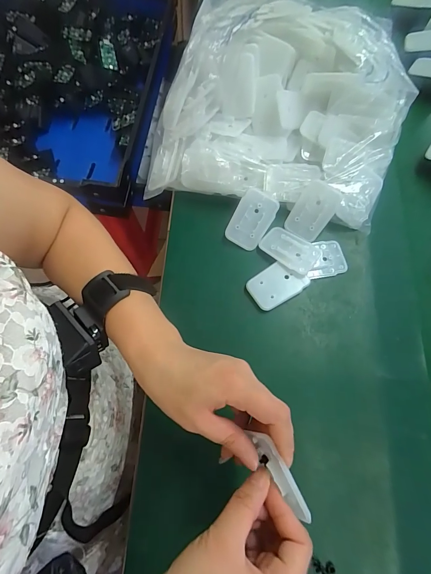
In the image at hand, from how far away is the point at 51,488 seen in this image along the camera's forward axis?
27.7 centimetres

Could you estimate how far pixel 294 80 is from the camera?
413 millimetres

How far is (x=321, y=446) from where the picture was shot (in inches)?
12.48

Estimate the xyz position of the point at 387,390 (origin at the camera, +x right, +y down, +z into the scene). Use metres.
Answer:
(0.183, 0.111, 0.330)

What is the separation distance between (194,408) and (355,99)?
38.0 centimetres

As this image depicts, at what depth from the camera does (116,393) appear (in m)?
0.35

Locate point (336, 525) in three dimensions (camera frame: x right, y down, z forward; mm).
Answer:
(112, 221, 287)

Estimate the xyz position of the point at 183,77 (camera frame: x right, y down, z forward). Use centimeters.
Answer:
(-3.9, -25.6, 38.0)

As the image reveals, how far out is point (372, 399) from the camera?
0.33 m

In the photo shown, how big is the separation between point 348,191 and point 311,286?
0.12 meters

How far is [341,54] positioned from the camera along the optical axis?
1.251 ft

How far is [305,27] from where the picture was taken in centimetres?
37.4

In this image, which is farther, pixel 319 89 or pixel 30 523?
pixel 319 89

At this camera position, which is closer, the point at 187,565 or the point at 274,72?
the point at 187,565

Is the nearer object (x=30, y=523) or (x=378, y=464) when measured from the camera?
(x=30, y=523)

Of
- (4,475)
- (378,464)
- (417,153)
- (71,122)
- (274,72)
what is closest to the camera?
(4,475)

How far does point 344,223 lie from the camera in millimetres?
380

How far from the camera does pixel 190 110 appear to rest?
373mm

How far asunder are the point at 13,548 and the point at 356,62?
0.54 m

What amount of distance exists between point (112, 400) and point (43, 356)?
0.17 metres

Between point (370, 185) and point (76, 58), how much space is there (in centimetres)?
68.4

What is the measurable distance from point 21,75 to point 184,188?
1.780ft

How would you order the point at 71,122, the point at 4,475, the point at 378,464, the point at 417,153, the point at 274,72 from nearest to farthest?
the point at 4,475, the point at 378,464, the point at 274,72, the point at 417,153, the point at 71,122
